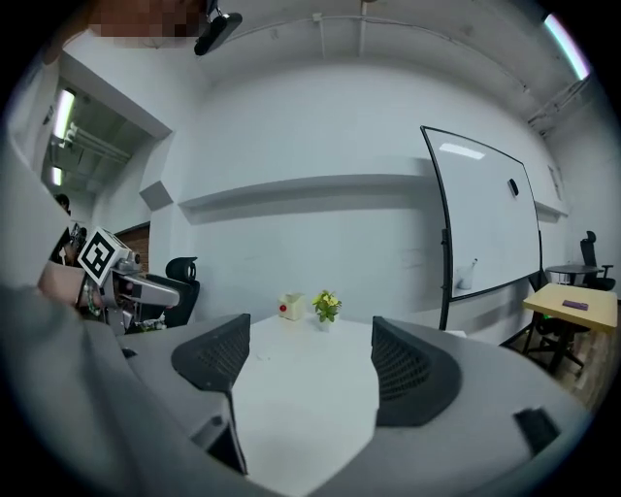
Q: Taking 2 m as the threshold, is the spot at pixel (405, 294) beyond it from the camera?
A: No
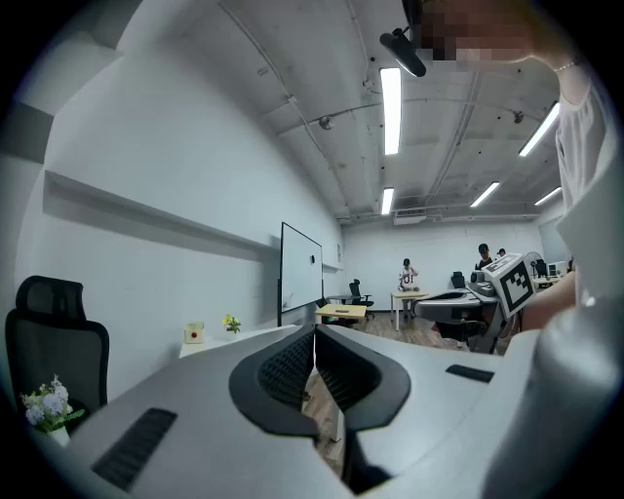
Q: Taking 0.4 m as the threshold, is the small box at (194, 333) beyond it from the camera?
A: Yes
